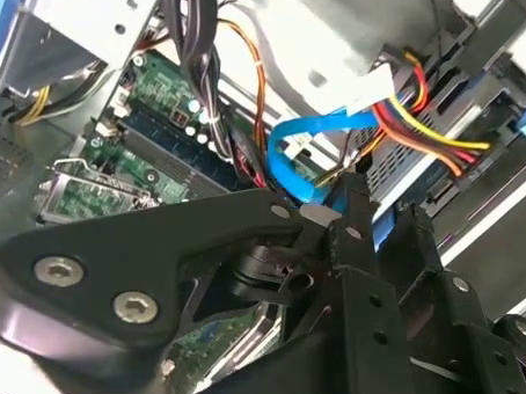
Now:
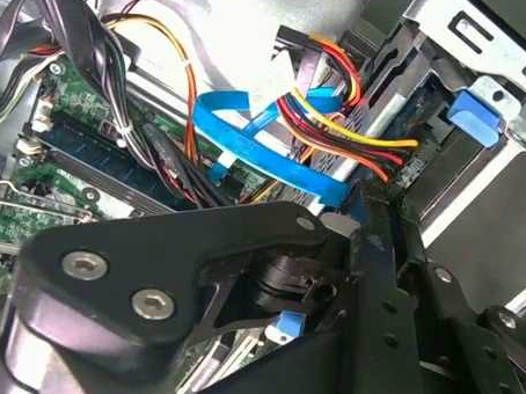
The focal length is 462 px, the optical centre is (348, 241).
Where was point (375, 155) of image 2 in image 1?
[453, 154]
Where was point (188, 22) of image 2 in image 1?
[259, 27]
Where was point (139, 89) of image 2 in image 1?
hidden
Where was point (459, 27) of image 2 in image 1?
out of view
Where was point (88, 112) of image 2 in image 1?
[161, 101]
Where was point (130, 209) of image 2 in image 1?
[186, 190]
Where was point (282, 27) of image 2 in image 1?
[386, 44]
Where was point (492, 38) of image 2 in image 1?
out of view
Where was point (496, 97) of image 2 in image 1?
out of view
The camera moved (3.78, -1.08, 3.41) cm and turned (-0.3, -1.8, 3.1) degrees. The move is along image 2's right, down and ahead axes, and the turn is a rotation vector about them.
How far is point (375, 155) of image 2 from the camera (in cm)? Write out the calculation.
In image 1: (453, 154)
Lens distortion: small
Without the rotation = (453, 154) rotated by (0.3, 1.8, -3.1) degrees = (464, 145)
Disparity in x = 464 − 375 = 89 px
Pixels from centre = 464 − 348 = 116 px
Depth = (focal length × move right − pixels from centre × move ahead) / disparity = (462 × 3.78 − 116 × 3.41) / 89 = (1746.36 − 395.56) / 89 = 1350.8 / 89 = 15.2 cm
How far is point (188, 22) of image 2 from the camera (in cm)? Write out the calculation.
In image 1: (259, 27)
Lens distortion: small
Without the rotation = (259, 27) rotated by (0.3, 1.8, -3.1) degrees = (262, 30)
Disparity in x = 262 − 188 = 74 px
Pixels from centre = 262 − 348 = -86 px
Depth = (focal length × move right − pixels from centre × move ahead) / disparity = (462 × 3.78 − (-86) × 3.41) / 74 = (1746.36 − (-293.26)) / 74 = 2039.62 / 74 = 27.6 cm
